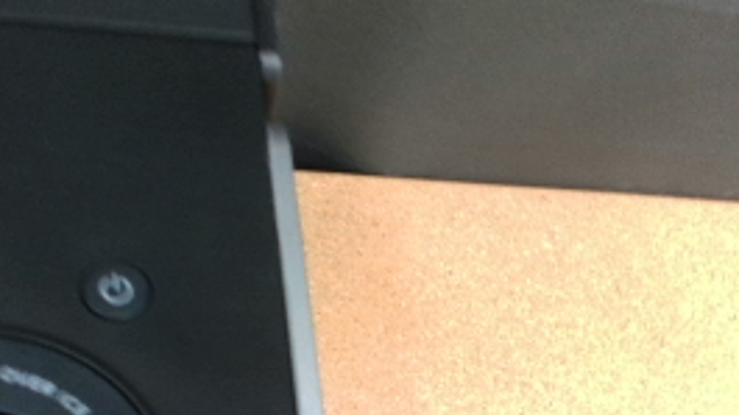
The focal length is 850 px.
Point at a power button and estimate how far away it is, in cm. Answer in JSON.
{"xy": [118, 288], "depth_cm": 15.2}
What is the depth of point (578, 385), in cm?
52.8
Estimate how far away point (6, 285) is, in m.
0.15
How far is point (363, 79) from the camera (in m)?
0.51
